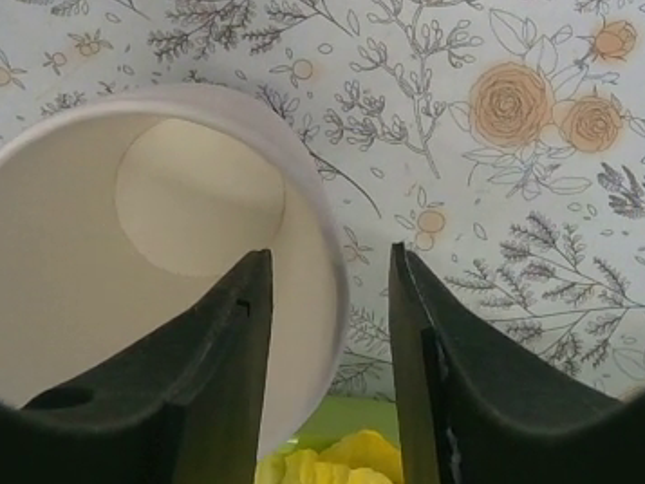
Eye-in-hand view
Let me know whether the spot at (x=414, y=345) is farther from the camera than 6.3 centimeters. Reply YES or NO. YES
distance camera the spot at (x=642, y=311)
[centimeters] Approximately 35.6 centimeters.
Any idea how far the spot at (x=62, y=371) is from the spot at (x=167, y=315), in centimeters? Around 5.7 centimeters, point to point.
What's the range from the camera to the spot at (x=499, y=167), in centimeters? Looks like 33.1 centimeters.
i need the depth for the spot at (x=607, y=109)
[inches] Looks like 12.8 inches.
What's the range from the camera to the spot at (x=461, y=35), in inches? The spot at (x=461, y=35) sits about 12.3 inches away.
